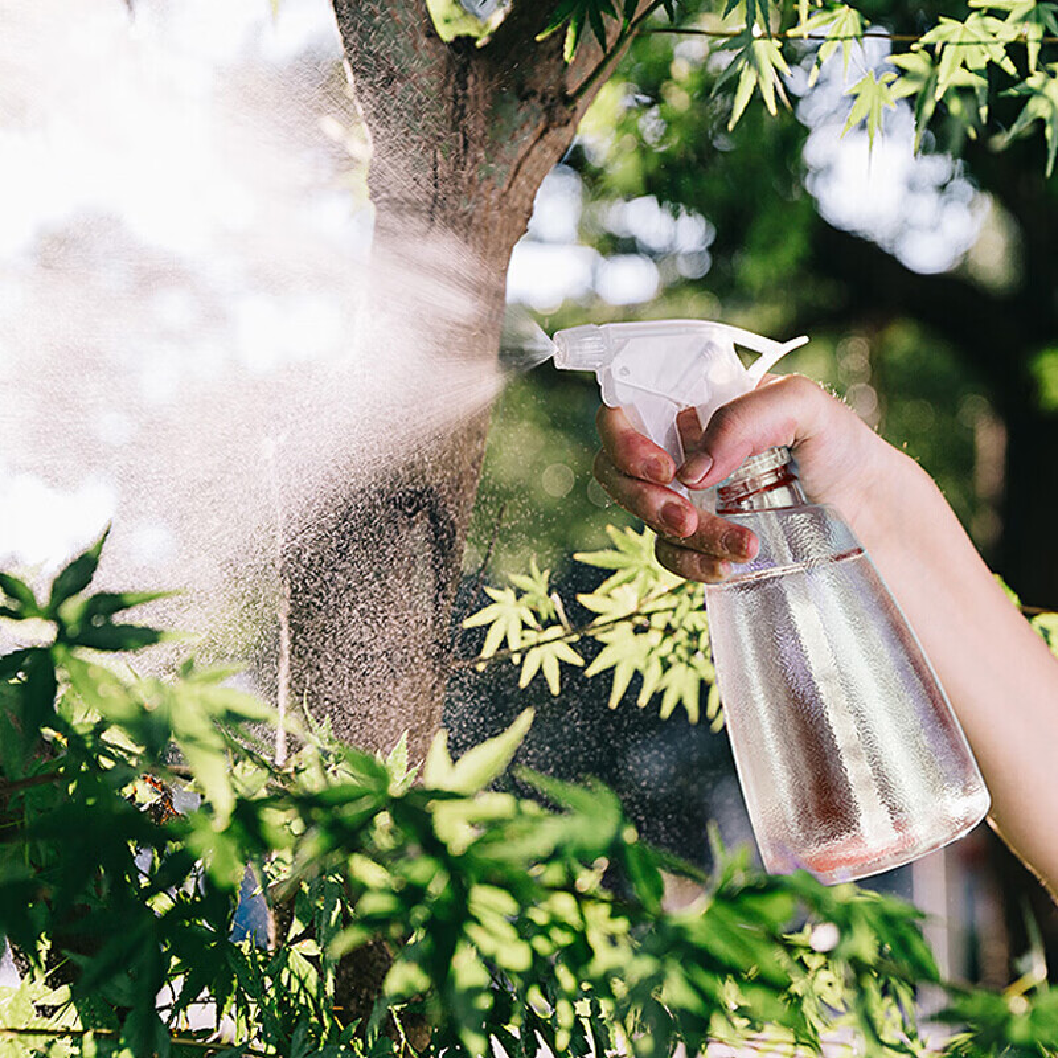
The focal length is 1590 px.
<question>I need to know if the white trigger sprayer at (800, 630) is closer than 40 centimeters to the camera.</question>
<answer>no</answer>
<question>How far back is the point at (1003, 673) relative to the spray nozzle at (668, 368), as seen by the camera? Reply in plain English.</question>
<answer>Along the optical axis, the point at (1003, 673) lies beyond the spray nozzle at (668, 368) by 14.4 centimeters.</answer>
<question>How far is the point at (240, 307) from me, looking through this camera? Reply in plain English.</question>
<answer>Along the camera's viewing axis, the point at (240, 307) is 64.9 centimeters out.</answer>
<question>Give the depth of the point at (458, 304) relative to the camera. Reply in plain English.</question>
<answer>In camera coordinates, the point at (458, 304) has a depth of 67.9 centimeters.</answer>
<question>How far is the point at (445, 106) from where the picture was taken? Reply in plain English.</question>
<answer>The range from the camera to the point at (445, 106) is 64.7 centimeters.</answer>
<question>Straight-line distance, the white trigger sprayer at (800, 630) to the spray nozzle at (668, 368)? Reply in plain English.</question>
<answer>The estimated distance from the spray nozzle at (668, 368) to the white trigger sprayer at (800, 630) is 10.7 centimeters.</answer>
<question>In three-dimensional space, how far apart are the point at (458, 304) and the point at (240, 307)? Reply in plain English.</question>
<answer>From the point at (458, 304) to the point at (240, 307) it is 9.3 centimeters.</answer>
